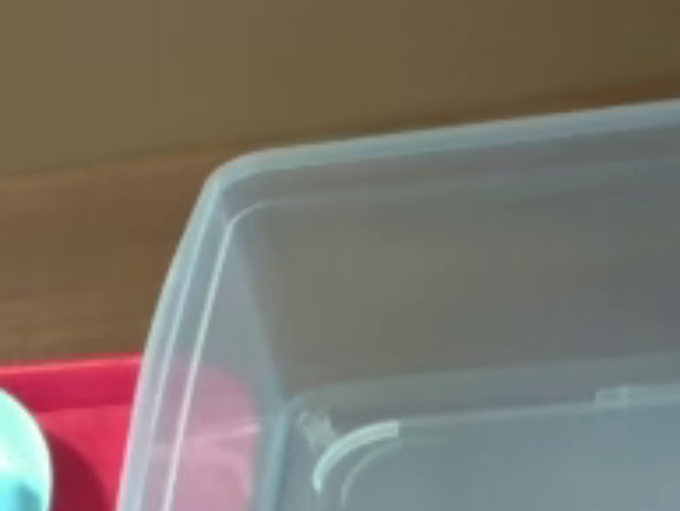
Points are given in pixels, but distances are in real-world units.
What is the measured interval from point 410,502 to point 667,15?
0.349 meters

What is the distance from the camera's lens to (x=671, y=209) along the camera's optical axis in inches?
14.42

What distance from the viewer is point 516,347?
39.5cm

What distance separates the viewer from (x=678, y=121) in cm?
35.3

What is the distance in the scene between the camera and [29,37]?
0.594m

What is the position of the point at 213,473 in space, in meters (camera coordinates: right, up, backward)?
(-0.031, -0.051, -0.271)

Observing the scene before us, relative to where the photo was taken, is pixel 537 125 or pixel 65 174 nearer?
pixel 537 125

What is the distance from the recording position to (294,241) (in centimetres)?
36.6

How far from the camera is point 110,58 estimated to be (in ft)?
1.980

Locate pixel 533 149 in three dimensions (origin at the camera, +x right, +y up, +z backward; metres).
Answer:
(0.057, 0.032, -0.355)

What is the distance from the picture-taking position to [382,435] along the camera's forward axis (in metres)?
0.390

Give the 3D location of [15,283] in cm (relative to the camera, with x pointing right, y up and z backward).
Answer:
(-15.0, -1.3, -51.5)

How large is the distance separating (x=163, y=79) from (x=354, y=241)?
278 millimetres

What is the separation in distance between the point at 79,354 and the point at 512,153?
202 millimetres

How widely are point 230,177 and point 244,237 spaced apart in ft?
0.062

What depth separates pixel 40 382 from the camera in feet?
1.381

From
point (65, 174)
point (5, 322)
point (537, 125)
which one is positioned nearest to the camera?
point (537, 125)

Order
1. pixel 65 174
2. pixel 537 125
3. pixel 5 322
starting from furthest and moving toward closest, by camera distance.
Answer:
pixel 65 174 > pixel 5 322 > pixel 537 125

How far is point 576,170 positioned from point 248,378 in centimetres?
11.7

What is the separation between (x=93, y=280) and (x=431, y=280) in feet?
0.632

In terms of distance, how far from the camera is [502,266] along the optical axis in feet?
1.234
